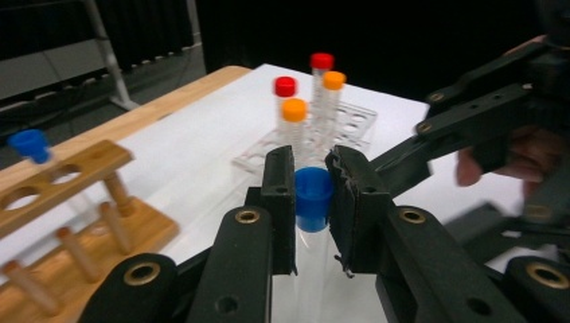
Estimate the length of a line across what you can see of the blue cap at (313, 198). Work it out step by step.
Physical size ≈ 2.1 cm
Opposite edges: (313, 167), (313, 232)
Size in the image = 232 − 167 = 65 px
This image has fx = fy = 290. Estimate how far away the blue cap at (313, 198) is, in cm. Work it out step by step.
Depth = focal length × physical size / size in the image = 290 × 2.1 / 65 = 9.4 cm
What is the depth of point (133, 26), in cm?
204.4
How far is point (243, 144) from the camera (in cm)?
39.7
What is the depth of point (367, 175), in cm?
8.1
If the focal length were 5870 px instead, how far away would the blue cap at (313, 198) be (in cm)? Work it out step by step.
Depth = focal length × physical size / size in the image = 5870 × 2.1 / 65 = 189.6 cm
